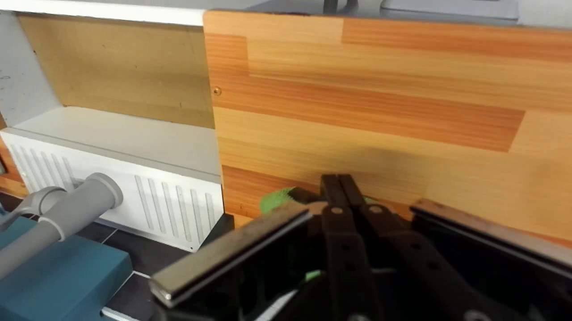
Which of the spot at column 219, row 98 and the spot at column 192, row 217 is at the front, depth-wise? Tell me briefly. The spot at column 219, row 98 is nearer the lens.
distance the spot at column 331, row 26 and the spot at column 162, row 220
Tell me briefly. roughly 11.3 inches
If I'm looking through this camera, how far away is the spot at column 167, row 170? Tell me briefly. It's 13.4 inches away.
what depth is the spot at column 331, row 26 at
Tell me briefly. Estimated at 8.4 inches.
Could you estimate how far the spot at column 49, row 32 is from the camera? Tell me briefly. Approximately 16.1 inches.
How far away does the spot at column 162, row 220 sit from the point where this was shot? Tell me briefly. 15.0 inches.
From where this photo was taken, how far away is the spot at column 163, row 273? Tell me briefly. It's about 3.5 inches away.
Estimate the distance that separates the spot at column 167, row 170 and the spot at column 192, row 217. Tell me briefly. My estimate is 2.4 inches.
